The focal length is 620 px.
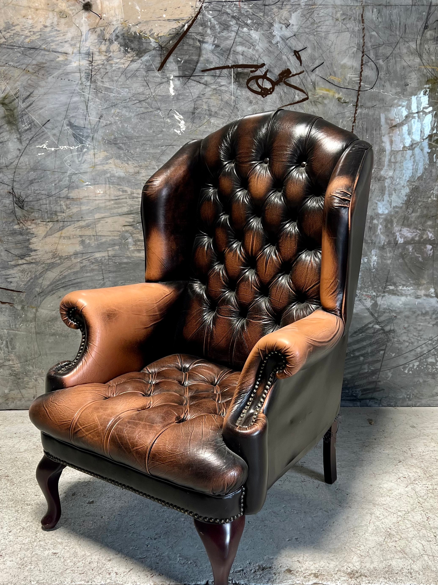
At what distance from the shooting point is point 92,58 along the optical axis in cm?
239

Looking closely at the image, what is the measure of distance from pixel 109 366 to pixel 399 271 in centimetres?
132

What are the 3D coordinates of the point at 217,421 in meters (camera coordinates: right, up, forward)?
(0.00, -0.31, 1.50)

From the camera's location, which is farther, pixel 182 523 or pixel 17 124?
pixel 17 124

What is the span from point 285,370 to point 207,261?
710mm

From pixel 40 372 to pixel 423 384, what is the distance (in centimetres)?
161

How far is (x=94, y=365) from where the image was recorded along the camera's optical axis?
176cm

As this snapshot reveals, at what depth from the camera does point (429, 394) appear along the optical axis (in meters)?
2.63

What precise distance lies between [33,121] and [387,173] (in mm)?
1400

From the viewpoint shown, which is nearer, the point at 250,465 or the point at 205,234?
the point at 250,465

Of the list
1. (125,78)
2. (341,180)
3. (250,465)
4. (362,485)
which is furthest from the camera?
(125,78)

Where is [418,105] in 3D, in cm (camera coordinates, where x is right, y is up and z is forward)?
(76, 72, 240)

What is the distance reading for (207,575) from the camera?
1.60 metres

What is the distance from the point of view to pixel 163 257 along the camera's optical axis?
2017 mm

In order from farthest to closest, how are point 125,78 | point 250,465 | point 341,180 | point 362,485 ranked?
point 125,78 → point 362,485 → point 341,180 → point 250,465

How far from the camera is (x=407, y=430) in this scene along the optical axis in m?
2.42

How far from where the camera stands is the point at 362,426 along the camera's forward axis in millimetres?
2466

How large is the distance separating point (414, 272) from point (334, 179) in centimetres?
100

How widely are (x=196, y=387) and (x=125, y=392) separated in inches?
8.1

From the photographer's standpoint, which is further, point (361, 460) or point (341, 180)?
point (361, 460)

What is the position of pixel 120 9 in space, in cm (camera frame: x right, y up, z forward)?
(-37, 107, 236)

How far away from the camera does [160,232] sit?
2008mm

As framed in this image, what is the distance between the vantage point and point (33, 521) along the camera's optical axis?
6.01 feet
